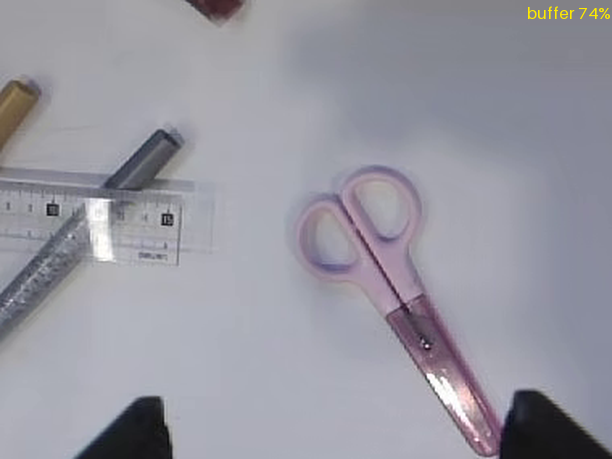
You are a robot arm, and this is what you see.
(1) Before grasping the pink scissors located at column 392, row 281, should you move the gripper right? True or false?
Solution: true
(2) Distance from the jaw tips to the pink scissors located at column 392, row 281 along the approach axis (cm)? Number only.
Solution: 18.1
